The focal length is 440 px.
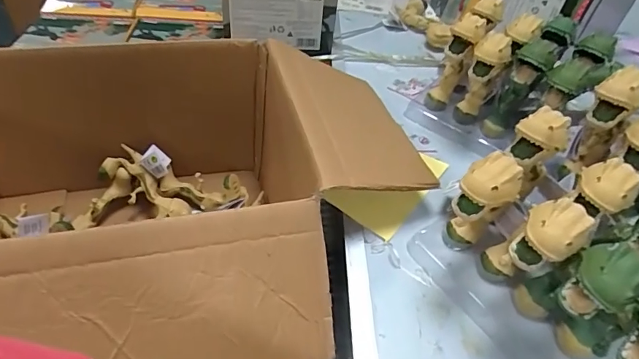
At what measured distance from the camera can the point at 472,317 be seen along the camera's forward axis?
0.525 metres

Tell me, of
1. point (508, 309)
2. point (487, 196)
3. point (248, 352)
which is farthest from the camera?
point (508, 309)

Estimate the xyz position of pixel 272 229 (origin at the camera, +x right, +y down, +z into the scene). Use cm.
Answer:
(-5.2, 5.4, 48.1)

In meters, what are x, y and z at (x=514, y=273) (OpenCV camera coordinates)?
(0.229, 0.110, 0.552)

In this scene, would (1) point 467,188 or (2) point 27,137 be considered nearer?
(1) point 467,188

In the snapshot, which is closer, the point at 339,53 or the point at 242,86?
the point at 242,86

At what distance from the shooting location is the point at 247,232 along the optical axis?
473 millimetres

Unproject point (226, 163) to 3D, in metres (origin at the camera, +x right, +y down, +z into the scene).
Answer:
(-0.187, -0.032, 0.873)

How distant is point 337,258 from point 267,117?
29.9 centimetres

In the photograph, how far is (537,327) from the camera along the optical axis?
52.5 cm

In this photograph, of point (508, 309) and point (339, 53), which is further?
point (339, 53)

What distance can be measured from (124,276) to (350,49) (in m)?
0.682

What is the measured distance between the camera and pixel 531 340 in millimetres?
514

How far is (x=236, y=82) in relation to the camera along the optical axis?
0.745 meters

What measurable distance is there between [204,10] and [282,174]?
1.486ft

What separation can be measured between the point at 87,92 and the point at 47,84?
0.196 ft

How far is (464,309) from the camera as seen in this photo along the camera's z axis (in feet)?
1.735

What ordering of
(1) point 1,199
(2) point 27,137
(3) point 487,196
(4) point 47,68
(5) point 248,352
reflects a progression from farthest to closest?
1. (1) point 1,199
2. (2) point 27,137
3. (4) point 47,68
4. (5) point 248,352
5. (3) point 487,196

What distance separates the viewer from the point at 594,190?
437mm

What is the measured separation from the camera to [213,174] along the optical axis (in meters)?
0.902

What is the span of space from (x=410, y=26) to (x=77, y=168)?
76.1 cm

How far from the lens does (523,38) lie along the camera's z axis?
67.2cm

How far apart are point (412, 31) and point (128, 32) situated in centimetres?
63.3
